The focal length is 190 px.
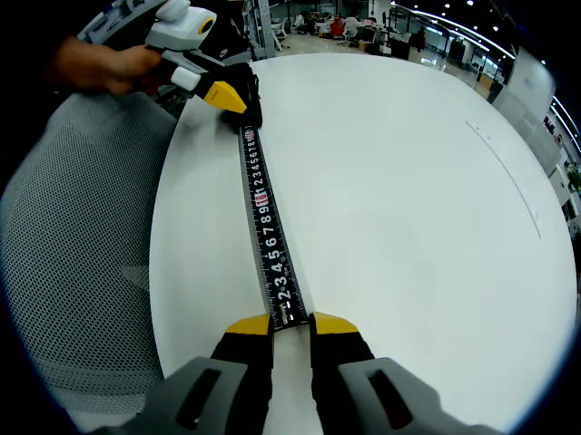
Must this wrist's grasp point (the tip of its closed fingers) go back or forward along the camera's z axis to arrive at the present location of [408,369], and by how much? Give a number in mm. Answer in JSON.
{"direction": "back", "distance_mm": 29}

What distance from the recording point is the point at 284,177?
18.4 centimetres

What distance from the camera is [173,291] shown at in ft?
0.457

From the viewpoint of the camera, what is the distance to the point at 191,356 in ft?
0.370

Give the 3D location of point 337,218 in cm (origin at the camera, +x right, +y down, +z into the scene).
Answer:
(3.7, -0.5, 15.9)

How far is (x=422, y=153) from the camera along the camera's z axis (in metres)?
0.192

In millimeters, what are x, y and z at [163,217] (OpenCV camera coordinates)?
(-142, -8, 177)

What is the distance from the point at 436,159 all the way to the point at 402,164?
0.213 ft

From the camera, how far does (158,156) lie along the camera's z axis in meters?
0.244

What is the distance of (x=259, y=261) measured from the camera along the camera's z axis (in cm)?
13.3

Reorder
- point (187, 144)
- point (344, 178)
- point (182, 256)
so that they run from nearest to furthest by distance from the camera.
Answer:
1. point (182, 256)
2. point (344, 178)
3. point (187, 144)

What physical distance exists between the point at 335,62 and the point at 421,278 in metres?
0.531

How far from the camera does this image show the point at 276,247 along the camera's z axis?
13.5 cm

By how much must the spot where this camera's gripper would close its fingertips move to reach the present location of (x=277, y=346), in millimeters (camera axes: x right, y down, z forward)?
(-15, 26, -8)

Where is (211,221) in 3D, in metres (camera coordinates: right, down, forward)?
(-0.077, -0.003, 0.168)

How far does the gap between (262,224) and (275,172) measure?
0.066 metres

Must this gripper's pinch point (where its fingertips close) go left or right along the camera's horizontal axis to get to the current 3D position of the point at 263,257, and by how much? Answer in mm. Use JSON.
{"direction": "left", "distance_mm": 25}

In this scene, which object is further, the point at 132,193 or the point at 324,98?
the point at 324,98

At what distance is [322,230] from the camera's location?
156 mm

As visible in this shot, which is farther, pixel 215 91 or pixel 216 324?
pixel 215 91

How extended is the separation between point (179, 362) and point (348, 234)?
0.605 ft

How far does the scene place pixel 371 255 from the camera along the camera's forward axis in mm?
143

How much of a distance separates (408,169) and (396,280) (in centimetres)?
12.5

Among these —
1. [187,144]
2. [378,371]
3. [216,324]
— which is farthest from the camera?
[187,144]

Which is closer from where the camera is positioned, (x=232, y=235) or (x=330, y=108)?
(x=232, y=235)

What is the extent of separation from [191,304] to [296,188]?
0.141 m

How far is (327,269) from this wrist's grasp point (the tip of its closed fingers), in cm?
3.8
